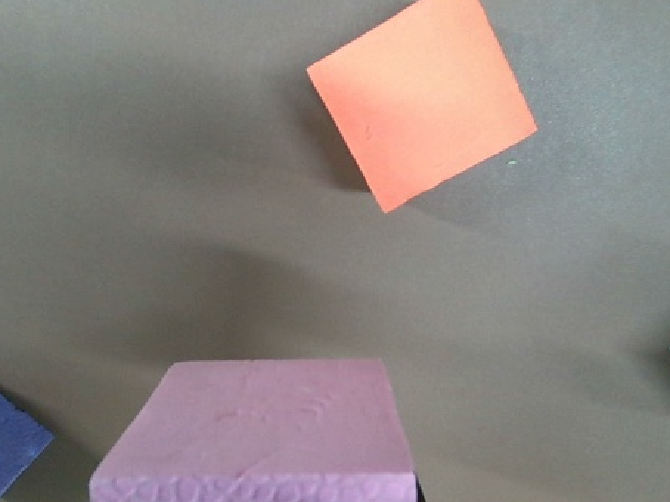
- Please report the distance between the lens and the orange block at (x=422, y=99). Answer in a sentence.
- The orange block at (x=422, y=99) has a depth from the camera of 198mm.
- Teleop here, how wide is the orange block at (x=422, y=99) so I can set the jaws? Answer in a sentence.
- The orange block at (x=422, y=99) measures 60mm across.
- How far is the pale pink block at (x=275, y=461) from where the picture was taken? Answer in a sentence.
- The distance between the lens and the pale pink block at (x=275, y=461) is 114mm.
